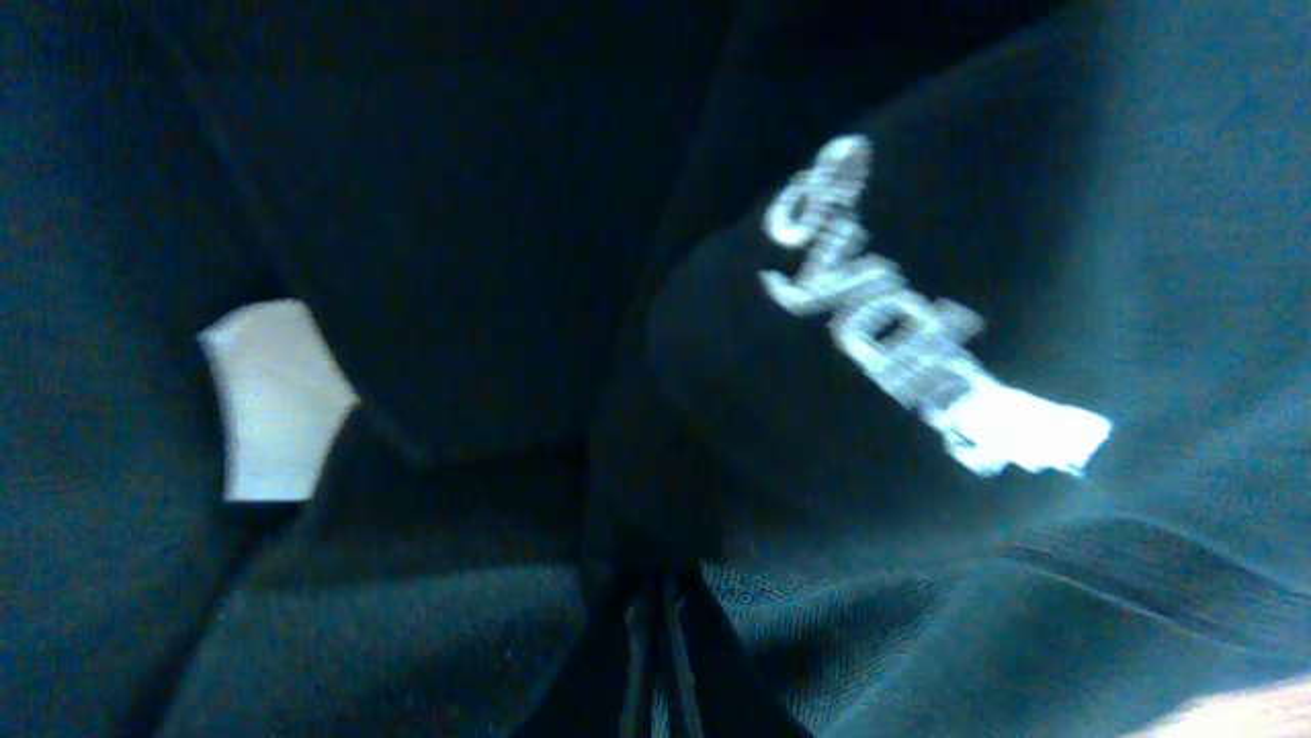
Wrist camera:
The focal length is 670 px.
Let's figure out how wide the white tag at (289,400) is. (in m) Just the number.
0.016
